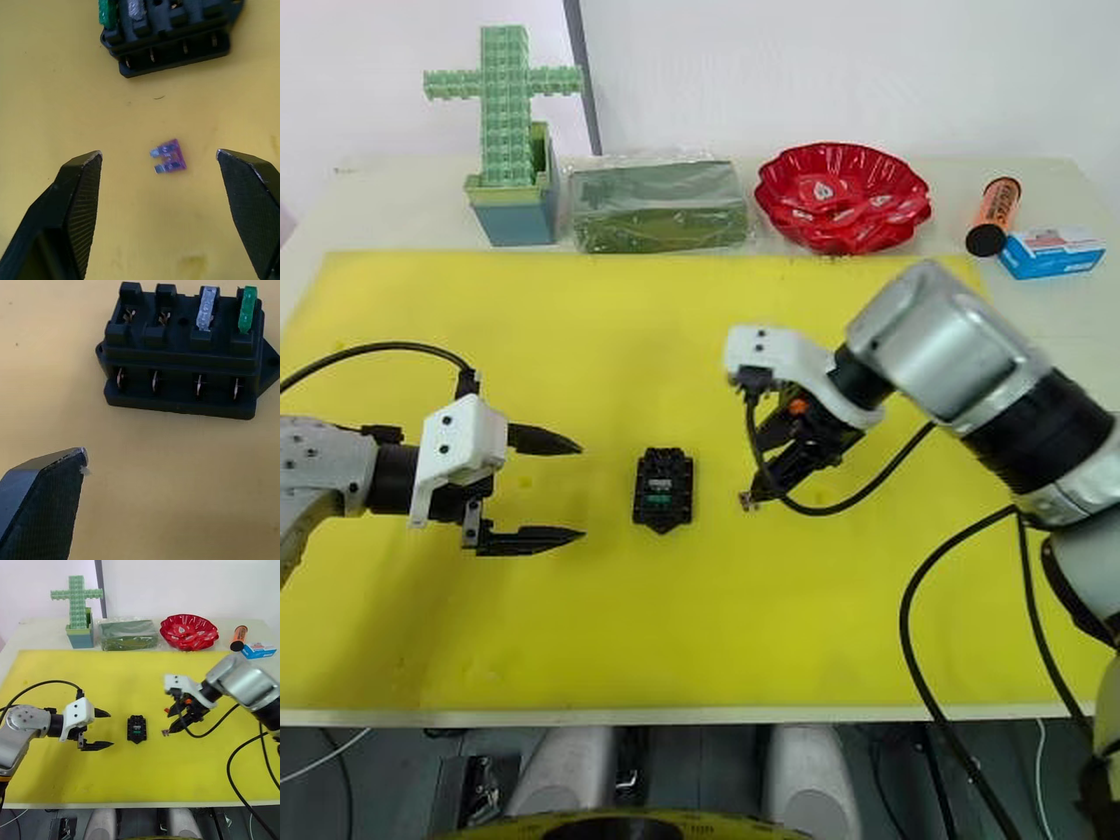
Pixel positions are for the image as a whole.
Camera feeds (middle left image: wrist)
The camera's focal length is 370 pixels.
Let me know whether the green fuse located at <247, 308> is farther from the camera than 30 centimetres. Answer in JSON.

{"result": false}

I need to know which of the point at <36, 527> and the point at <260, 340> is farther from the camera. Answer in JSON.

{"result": "point at <260, 340>"}

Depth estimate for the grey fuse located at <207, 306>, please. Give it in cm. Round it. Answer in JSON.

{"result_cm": 13}

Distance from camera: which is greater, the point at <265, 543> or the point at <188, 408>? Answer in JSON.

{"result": "point at <188, 408>"}

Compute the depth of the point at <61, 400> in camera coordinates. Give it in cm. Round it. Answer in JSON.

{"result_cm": 16}

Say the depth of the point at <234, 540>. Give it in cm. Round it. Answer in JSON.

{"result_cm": 12}

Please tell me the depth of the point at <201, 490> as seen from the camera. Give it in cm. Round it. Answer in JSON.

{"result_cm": 13}

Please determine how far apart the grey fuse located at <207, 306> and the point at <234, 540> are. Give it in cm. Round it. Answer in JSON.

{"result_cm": 8}

